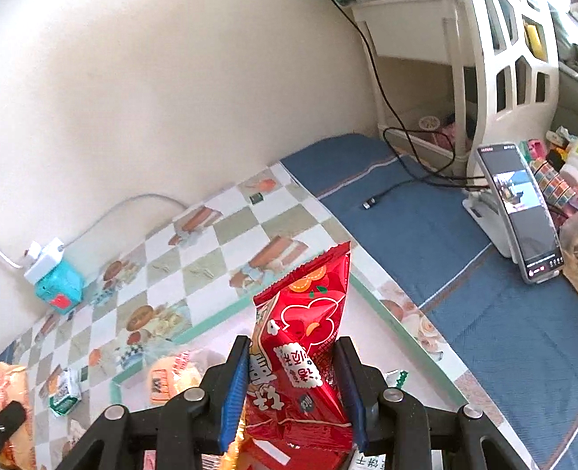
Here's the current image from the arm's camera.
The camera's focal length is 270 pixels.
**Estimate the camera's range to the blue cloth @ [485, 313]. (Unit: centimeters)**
20.8 centimetres

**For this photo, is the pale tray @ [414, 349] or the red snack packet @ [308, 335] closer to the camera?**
The red snack packet

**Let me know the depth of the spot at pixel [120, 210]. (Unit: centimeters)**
44.4 centimetres

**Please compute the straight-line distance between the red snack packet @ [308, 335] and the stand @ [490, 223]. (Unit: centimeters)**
30.7 centimetres

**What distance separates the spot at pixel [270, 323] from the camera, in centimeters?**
9.9 centimetres

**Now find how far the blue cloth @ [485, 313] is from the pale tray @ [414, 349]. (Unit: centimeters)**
9.3 centimetres

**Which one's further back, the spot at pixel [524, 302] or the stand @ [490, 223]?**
The stand @ [490, 223]

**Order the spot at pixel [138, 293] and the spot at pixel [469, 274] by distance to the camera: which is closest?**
The spot at pixel [469, 274]

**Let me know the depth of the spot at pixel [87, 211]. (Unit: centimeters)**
41.1 centimetres

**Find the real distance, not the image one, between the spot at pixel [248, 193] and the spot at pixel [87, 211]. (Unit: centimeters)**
31.2 centimetres

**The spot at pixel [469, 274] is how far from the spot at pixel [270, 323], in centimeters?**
24.6 centimetres

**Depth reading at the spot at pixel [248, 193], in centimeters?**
46.4 centimetres

